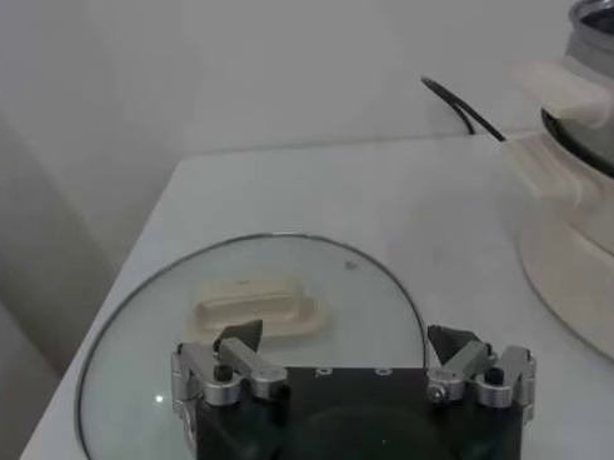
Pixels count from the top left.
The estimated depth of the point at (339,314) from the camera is 357 millimeters.
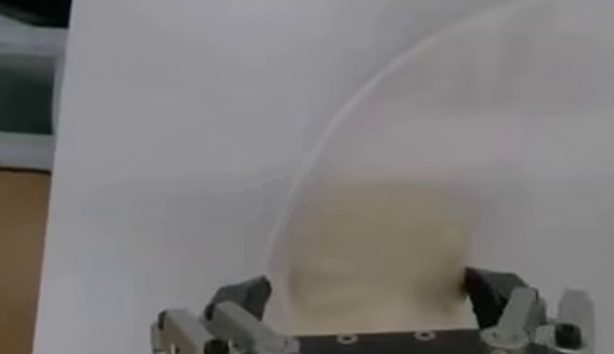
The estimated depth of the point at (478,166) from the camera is 249 millimeters.
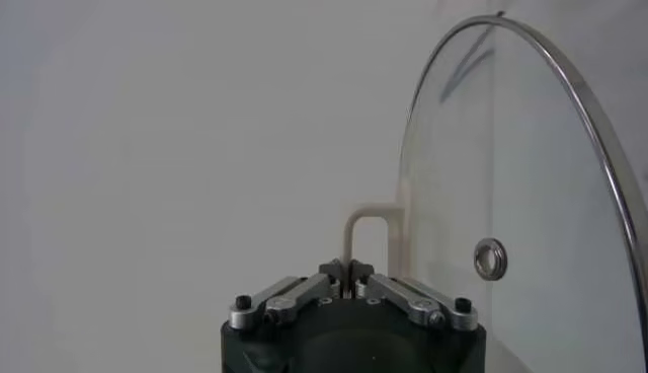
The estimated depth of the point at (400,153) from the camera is 539 millimeters.
